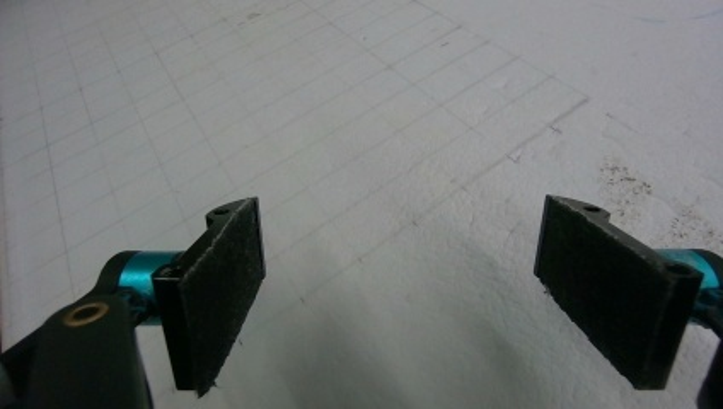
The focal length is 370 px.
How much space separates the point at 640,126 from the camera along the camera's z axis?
144mm

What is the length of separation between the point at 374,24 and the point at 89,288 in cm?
18.7

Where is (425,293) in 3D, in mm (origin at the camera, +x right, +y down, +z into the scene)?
(21, 29, 120)

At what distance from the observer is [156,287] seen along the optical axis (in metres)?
0.063

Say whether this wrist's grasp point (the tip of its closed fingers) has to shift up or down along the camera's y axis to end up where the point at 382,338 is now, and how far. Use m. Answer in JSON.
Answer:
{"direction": "down", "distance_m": 0.035}

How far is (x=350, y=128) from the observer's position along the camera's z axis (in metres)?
0.167

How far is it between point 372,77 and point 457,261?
0.105 m

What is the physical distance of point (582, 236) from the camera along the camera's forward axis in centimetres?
8.0

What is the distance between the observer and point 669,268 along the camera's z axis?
0.205 feet

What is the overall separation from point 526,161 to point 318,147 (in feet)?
0.281

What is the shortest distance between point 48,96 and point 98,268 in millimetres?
144

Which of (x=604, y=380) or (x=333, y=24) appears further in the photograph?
(x=333, y=24)

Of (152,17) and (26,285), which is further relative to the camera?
(152,17)

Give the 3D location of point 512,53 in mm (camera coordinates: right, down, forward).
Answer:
(73, -73, 179)

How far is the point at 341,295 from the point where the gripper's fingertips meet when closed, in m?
0.031

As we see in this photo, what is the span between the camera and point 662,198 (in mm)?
126

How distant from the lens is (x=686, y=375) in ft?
0.317

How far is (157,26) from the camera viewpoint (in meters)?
0.249

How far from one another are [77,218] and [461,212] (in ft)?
0.535

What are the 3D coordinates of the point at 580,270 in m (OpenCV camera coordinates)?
(0.048, 0.015, 0.081)

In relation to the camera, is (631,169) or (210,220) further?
(631,169)

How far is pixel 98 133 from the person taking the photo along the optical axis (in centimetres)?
19.3

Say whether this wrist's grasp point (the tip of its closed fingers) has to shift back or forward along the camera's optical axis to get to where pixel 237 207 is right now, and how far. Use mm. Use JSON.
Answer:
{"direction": "back", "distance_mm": 22}

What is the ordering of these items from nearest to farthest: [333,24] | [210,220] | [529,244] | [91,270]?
1. [210,220]
2. [529,244]
3. [91,270]
4. [333,24]

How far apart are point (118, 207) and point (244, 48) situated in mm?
114

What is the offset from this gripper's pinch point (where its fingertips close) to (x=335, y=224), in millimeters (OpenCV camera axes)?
(-19, 1, 28)

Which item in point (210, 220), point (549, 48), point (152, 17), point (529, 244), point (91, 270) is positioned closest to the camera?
point (210, 220)
